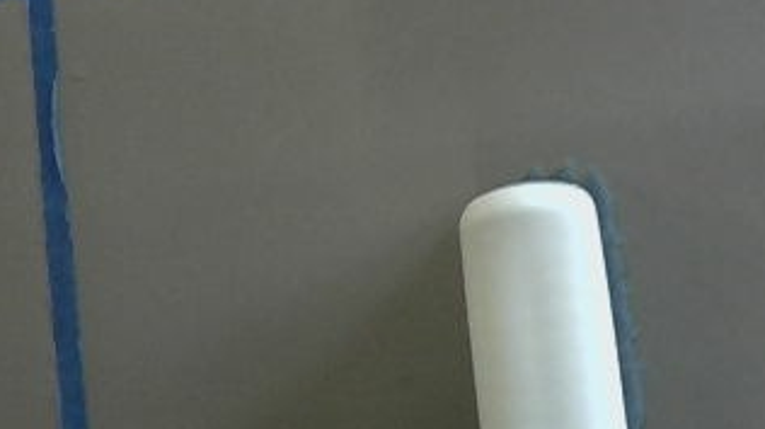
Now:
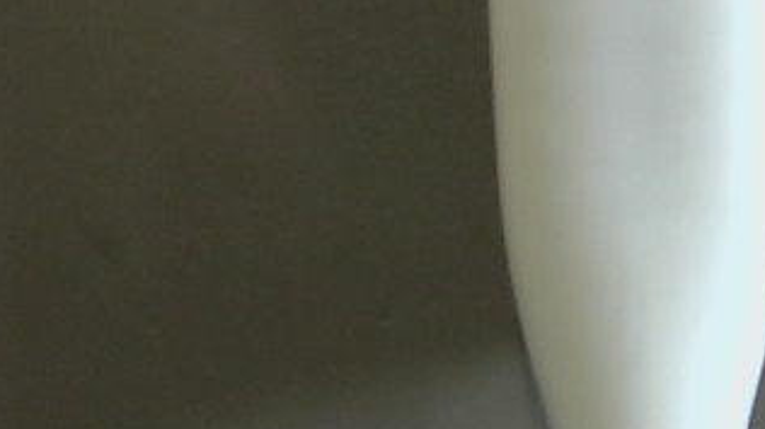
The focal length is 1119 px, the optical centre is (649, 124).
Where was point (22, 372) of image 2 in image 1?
out of view
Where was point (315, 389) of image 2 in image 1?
out of view
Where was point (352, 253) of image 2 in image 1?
out of view
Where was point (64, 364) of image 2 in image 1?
out of view
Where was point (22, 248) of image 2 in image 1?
out of view
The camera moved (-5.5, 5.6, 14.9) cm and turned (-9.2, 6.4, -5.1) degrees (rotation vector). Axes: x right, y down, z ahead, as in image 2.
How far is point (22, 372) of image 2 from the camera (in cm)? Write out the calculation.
Same point in image 1: out of view, so can't triangulate
Depth by eye ≈ 21.0 cm
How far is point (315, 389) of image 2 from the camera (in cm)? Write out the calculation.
Same point in image 1: out of view, so can't triangulate
Depth by eye ≈ 21.0 cm
